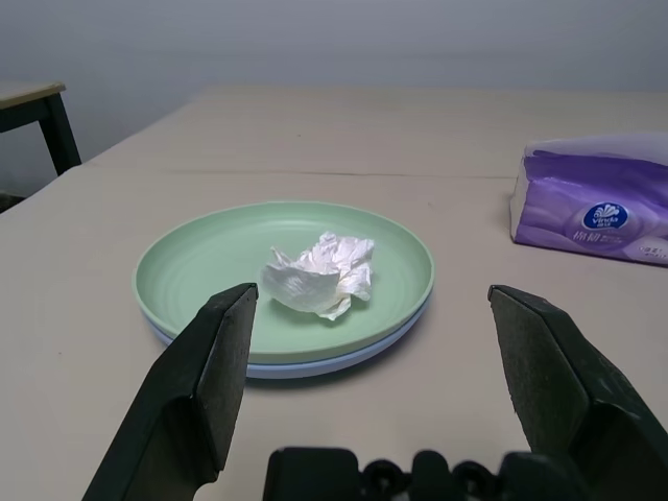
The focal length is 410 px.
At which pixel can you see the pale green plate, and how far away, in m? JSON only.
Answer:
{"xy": [219, 262], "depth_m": 0.297}

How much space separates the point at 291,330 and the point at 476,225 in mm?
217

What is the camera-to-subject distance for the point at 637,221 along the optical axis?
11.75 inches

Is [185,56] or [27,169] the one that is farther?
[27,169]

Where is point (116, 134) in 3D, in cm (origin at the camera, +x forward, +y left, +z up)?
(148.3, 79.1, 42.4)

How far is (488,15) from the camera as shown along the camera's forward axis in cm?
116.1

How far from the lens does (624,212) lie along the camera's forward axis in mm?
298

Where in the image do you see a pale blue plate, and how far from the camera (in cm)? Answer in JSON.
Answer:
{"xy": [313, 364], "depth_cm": 20.3}

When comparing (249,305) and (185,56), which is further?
(185,56)

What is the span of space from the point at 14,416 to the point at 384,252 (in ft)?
0.75

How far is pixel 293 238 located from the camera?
12.90 inches

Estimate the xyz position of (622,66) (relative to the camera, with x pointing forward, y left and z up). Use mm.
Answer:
(1229, -870, 556)

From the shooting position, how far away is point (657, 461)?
0.06 meters

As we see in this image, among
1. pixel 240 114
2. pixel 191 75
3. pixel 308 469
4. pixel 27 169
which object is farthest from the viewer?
pixel 27 169

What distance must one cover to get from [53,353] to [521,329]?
25.2 centimetres

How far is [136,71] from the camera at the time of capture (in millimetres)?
1359

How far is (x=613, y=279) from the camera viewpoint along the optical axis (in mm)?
299

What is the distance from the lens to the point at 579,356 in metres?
0.08

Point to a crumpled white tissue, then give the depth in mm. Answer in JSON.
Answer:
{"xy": [317, 275], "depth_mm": 224}

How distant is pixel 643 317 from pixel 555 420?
0.24 metres
